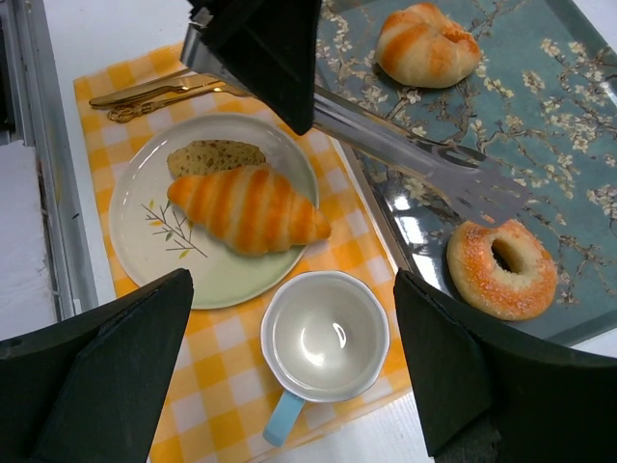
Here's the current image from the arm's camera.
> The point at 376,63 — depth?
It's about 0.436m away.
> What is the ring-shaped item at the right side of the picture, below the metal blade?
A bagel
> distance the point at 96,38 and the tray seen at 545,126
They're about 0.545m apart.
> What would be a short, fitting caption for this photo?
Gripper over a breakfast setting
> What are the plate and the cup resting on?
A yellow and white checked cloth
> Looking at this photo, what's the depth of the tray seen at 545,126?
I'd say 0.397m.
